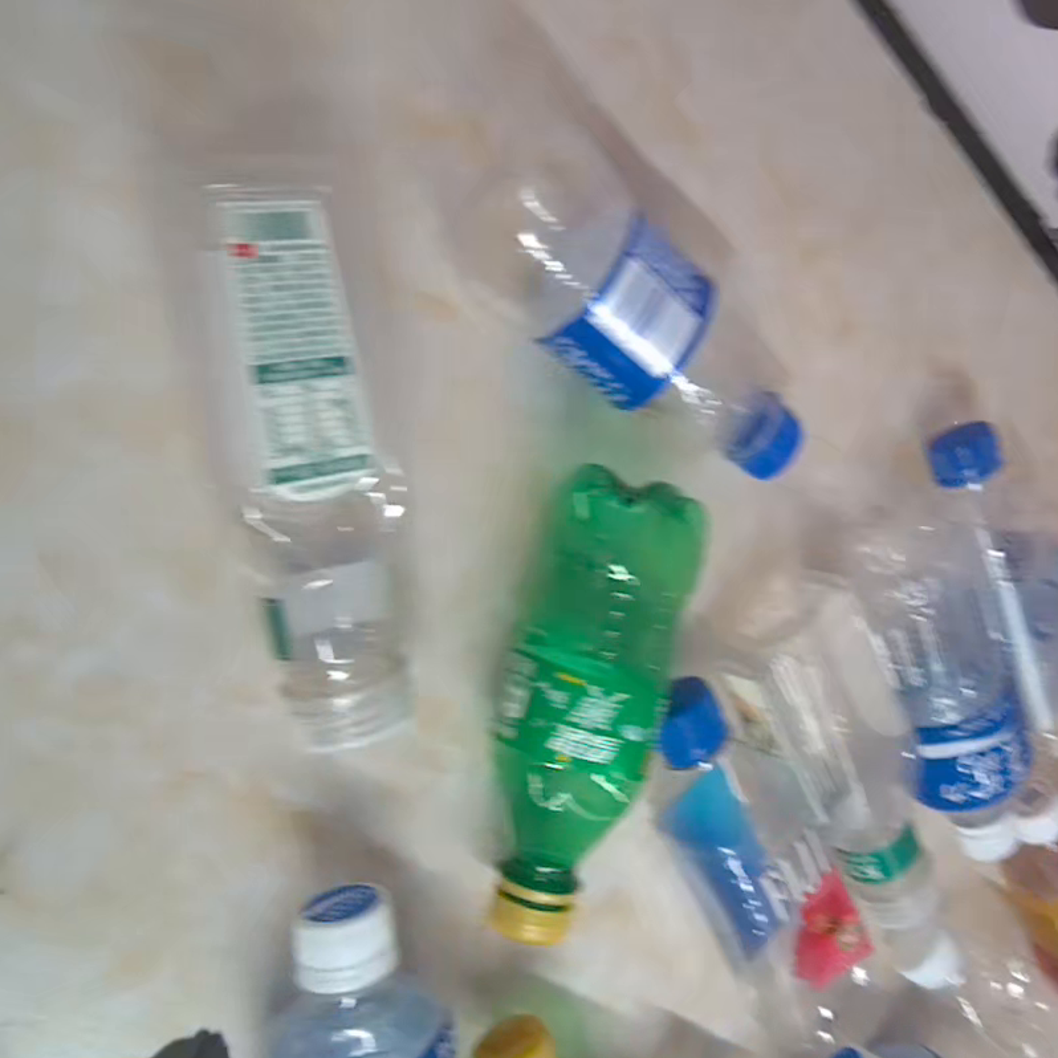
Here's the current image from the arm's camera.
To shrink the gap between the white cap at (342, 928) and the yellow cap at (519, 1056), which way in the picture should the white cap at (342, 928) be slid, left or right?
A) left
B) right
B
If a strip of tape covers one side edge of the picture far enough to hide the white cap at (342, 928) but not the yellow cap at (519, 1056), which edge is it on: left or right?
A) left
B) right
A
